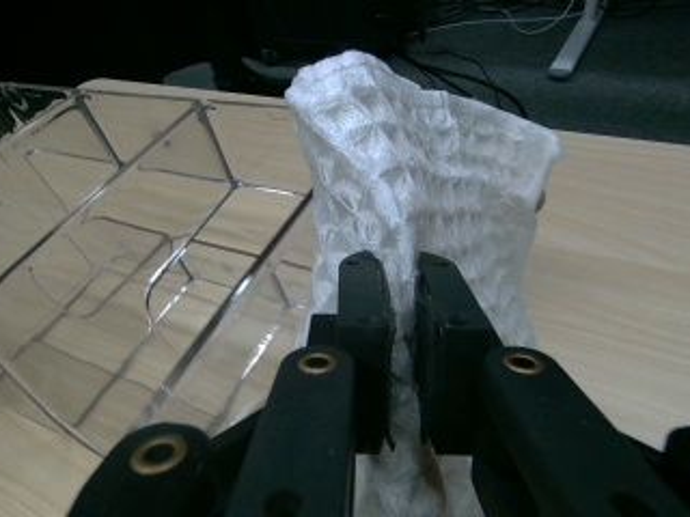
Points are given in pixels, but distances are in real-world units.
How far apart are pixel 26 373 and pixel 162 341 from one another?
9.1cm

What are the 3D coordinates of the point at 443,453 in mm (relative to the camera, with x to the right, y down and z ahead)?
(17, 33, 79)

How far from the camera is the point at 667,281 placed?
260 mm

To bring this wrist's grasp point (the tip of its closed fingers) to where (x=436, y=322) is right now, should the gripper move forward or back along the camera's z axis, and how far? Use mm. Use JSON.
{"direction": "back", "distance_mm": 35}

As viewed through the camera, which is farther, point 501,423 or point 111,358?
point 111,358

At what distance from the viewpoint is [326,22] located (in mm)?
1623

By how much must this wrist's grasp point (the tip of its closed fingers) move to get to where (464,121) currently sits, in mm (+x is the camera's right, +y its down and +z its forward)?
(26, -49, 31)

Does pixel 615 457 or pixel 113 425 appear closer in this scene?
pixel 615 457

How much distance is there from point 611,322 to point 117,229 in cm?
36.2

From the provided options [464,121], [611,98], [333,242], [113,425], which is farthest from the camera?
[611,98]

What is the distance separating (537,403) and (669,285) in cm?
25.4

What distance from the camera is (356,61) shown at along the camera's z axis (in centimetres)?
12.4

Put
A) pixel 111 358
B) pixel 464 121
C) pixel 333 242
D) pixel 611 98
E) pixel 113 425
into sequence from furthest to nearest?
pixel 611 98
pixel 111 358
pixel 113 425
pixel 464 121
pixel 333 242

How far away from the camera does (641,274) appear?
10.48 inches

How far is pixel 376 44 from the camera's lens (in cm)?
171.4

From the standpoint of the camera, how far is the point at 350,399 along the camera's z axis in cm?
6.2

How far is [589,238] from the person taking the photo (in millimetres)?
291

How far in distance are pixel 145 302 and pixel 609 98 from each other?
1.524 metres

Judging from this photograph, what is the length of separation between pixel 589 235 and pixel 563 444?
0.274m

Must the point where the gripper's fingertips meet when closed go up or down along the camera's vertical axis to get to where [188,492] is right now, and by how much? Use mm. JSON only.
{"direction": "down", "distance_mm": 20}

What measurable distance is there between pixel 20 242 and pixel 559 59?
5.317 feet

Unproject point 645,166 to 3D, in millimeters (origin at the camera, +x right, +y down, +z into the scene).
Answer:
(210, -64, 322)

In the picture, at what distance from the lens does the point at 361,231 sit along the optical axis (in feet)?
0.358

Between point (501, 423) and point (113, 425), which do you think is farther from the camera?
point (113, 425)

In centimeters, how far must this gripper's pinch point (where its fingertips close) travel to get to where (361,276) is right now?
2.3

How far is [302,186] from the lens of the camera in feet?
1.241

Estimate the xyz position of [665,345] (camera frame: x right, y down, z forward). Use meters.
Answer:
(0.164, 0.045, 0.236)
